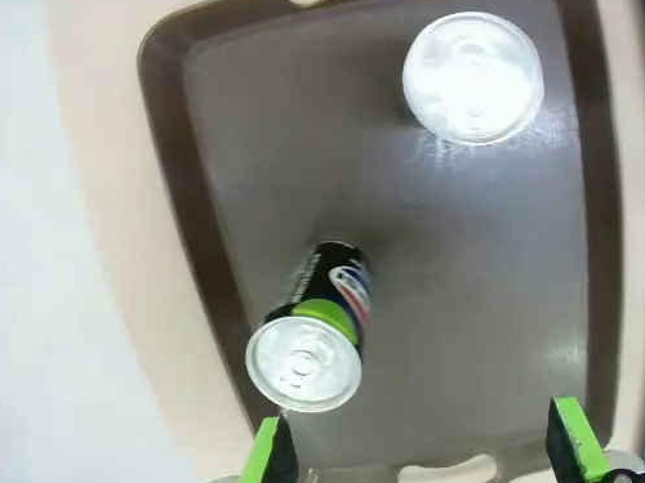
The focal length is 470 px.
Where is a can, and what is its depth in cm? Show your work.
Pixel: (303, 349)
Opposite edges: (281, 301), (360, 356)
Size in pixels = √((360 - 281)² + (356 - 301)²) = 96 px
Real size ≈ 4.4 cm
Depth = focal length · real size / size in pixels = 470 · 4.4 / 96 = 21.5 cm
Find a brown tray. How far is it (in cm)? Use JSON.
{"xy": [289, 143], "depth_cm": 28.4}
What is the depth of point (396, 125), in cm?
28.0
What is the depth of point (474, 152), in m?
0.29
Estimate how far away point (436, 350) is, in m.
0.34
